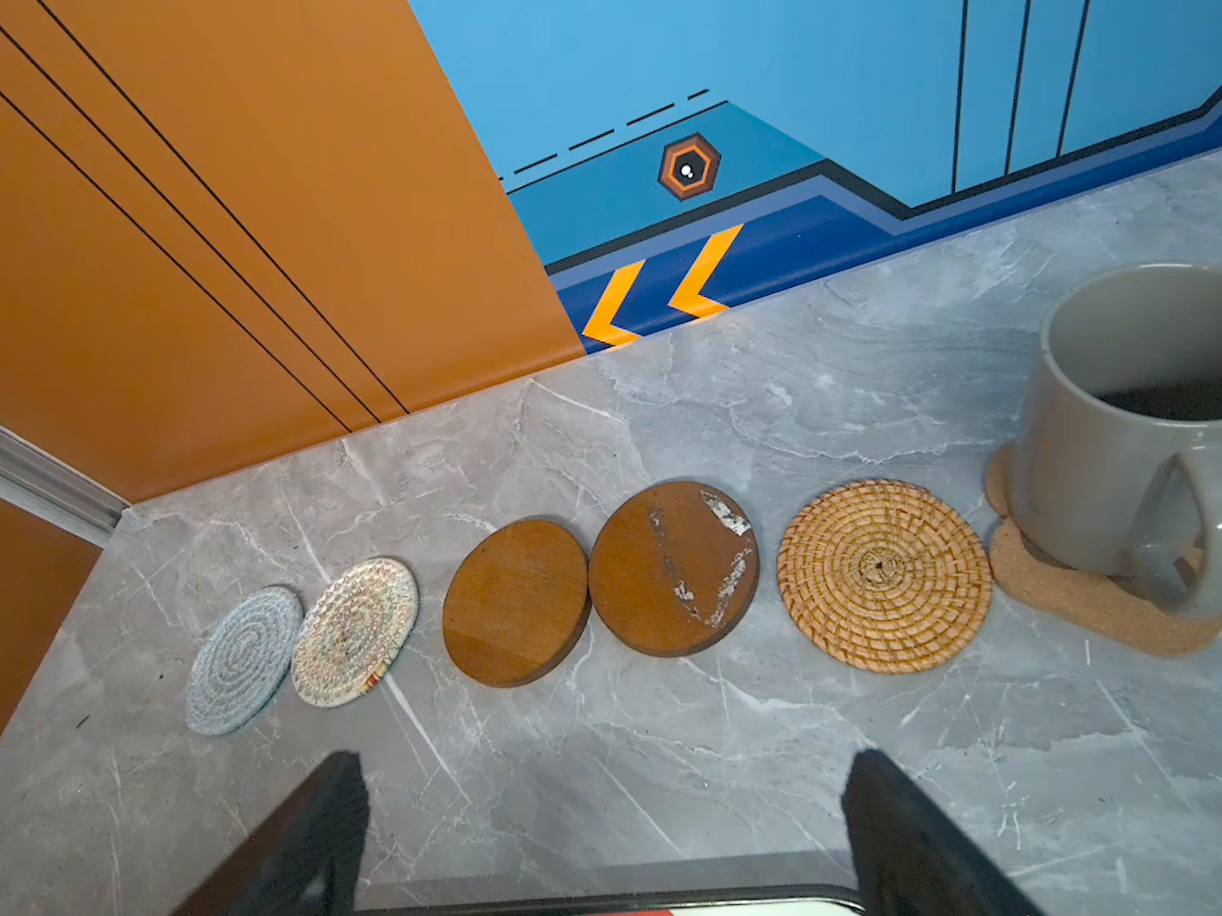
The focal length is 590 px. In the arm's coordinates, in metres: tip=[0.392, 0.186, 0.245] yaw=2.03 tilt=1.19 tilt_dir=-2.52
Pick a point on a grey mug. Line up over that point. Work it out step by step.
Grey mug: at (1153, 446)
Where the gripper would land: (796, 894)
Gap right in the image ≈ 0.161 m
Gap up in the image ≈ 0.111 m
Image right, in the arm's axes = (cos(yaw), sin(yaw)) = (cos(2.03), sin(2.03)) = (-0.443, 0.896)
Image up, in the arm's axes = (-sin(yaw), cos(yaw)) = (-0.896, -0.443)
Move = gap right * image right + gap up * image up = 0.161 * (-0.443, 0.896) + 0.111 * (-0.896, -0.443) = (-0.171, 0.095) m
New position = tip + move = (0.392, 0.186) + (-0.171, 0.095) = (0.221, 0.281) m
Distance to move = sqrt((-0.171)^2 + 0.095^2) = 0.196 m
Lined up to begin with (within 0.02 m)? 0.196 >= 0.02, so no
